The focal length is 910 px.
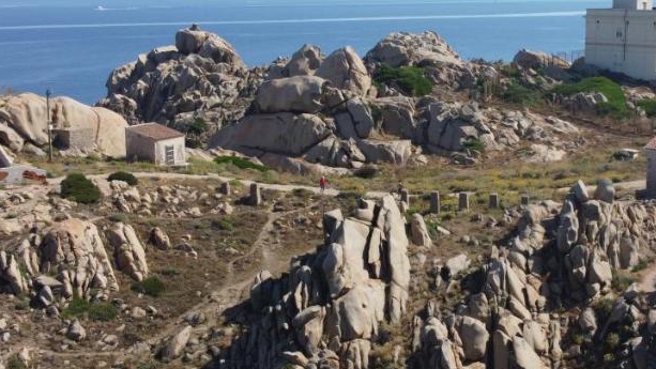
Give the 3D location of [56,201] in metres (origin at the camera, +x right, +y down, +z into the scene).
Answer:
(-11.12, 0.69, 39.13)

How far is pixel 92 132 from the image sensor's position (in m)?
49.4

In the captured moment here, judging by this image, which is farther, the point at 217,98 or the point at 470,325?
the point at 217,98

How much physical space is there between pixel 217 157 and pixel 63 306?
20.3 metres

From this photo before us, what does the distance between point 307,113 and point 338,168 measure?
503cm

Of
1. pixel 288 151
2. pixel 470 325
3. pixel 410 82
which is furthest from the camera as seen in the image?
pixel 410 82

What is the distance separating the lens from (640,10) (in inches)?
2914

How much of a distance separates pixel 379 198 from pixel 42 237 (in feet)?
42.2

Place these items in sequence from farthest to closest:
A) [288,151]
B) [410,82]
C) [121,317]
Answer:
[410,82] > [288,151] > [121,317]

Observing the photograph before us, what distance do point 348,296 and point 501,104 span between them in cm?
4093

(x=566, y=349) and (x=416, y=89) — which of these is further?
(x=416, y=89)

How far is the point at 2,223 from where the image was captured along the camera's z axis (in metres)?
36.5

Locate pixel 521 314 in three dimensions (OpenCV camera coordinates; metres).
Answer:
(6.02, 4.06, 28.00)

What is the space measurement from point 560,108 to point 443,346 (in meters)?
44.7

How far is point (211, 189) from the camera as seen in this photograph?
142 feet

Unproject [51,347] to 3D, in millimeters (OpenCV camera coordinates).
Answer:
(-9237, 5478, 32167)

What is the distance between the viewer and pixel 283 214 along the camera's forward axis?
41.4 meters

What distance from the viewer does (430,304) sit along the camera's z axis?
98.3 feet

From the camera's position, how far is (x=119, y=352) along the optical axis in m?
32.4

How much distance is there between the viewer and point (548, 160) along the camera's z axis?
5566 centimetres

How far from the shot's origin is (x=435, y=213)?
37.5 metres

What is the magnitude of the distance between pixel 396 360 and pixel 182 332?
324 inches
